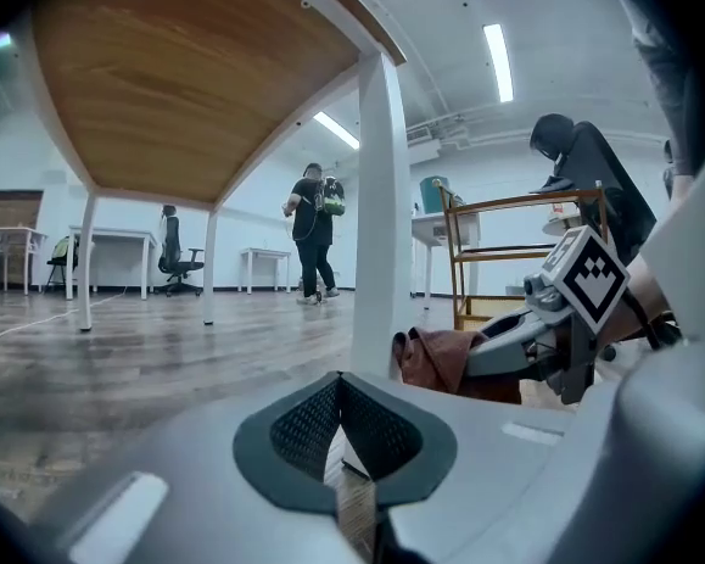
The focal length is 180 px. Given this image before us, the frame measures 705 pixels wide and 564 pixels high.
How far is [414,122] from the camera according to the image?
9.473ft

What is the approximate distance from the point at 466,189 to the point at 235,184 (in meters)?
3.826

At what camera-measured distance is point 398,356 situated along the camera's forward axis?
0.645 ft

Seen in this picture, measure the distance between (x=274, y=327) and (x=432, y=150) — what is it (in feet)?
13.041

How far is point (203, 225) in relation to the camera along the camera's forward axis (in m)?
2.370

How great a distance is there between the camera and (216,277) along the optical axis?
8.502 feet

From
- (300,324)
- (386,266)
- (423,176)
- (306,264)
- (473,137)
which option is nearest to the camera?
(386,266)

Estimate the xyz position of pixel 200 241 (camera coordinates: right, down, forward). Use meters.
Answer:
(-2.402, -0.653, 2.345)

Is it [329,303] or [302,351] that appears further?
[329,303]

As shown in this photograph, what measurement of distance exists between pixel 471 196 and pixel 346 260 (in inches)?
123.91

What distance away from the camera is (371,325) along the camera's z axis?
20.3 centimetres

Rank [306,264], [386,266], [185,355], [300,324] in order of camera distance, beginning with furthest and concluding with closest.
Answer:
[306,264]
[300,324]
[185,355]
[386,266]

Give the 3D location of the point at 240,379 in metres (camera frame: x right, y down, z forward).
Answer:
(-0.306, 0.271, 0.419)

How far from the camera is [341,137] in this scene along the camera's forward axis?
2725 mm

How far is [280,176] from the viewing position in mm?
3321

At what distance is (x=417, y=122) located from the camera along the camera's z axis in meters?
2.880

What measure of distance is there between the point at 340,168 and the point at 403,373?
489.8 centimetres

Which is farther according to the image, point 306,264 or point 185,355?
point 306,264

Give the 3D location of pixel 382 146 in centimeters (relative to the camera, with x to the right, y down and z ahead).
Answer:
(3.9, -16.5, 19.5)

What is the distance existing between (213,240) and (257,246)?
2.498 m

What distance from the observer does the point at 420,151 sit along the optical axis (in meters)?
3.055

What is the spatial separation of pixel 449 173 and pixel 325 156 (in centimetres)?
268.7
